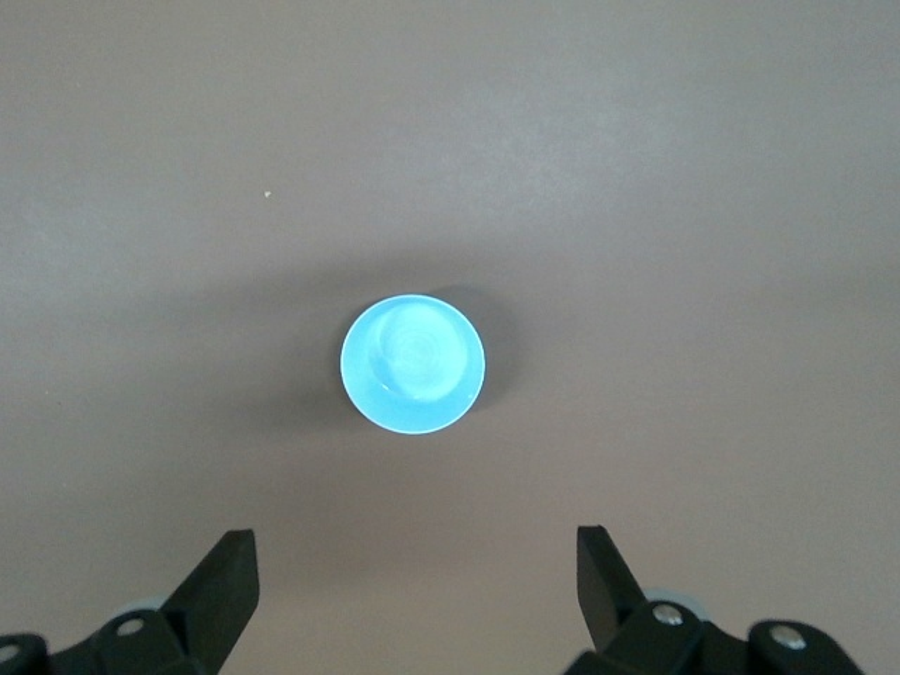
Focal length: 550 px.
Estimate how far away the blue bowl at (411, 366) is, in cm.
47.1
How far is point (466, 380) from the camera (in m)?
0.486
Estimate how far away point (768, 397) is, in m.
0.505
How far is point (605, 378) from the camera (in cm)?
50.2
